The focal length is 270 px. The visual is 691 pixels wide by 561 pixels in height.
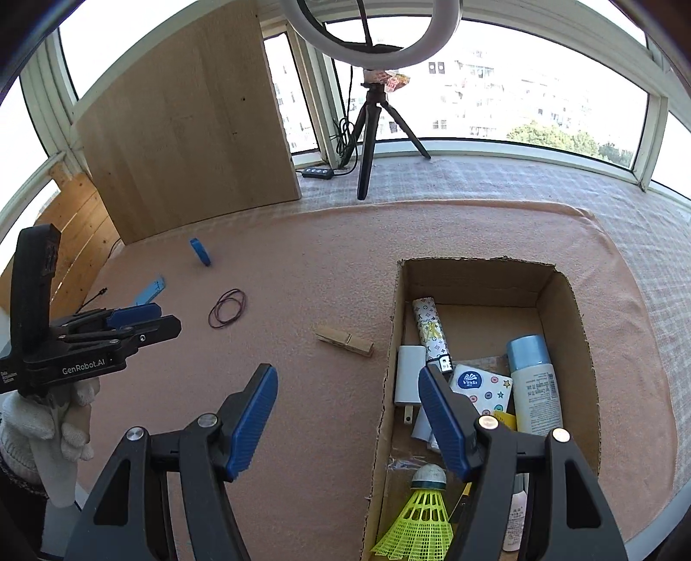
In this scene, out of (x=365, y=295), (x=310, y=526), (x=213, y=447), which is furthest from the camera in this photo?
(x=365, y=295)

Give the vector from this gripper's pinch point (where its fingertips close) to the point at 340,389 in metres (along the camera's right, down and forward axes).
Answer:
(-0.007, 0.048, 0.114)

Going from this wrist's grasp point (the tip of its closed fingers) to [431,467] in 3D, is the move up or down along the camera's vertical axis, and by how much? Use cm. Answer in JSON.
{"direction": "down", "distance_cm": 8.8}

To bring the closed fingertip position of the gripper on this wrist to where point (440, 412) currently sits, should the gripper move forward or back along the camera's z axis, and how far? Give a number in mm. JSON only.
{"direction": "back", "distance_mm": 46}

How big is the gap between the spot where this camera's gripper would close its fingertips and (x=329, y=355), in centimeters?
13.9

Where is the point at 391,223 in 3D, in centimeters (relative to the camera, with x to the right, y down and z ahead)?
(6.3, -10.7, 36.3)

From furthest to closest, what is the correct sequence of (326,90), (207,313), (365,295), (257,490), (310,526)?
1. (326,90)
2. (207,313)
3. (365,295)
4. (257,490)
5. (310,526)

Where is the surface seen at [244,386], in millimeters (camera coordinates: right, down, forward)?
(-110, 93, 260)

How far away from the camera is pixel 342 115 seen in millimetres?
413

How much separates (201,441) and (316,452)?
0.18m

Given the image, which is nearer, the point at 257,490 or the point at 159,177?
the point at 257,490

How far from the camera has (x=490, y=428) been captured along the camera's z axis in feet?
0.22

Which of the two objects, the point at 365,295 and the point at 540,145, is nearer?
the point at 365,295

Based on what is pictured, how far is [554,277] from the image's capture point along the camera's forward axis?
7.93 inches

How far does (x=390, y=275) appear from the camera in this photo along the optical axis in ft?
1.02

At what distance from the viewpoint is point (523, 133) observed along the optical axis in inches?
16.49

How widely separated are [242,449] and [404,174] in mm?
487

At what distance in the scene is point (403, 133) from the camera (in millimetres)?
481

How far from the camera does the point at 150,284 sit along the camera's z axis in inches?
16.02

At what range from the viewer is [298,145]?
0.52 metres

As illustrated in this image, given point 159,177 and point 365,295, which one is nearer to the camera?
point 365,295

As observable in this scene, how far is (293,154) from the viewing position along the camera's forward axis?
538 mm

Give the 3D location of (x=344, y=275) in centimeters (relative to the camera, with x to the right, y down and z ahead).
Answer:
(-0.2, -2.8, 32.2)

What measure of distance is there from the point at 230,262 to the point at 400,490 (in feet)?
1.23

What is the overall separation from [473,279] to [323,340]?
16.3cm

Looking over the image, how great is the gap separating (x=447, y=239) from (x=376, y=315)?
0.15 metres

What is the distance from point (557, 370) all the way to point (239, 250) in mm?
449
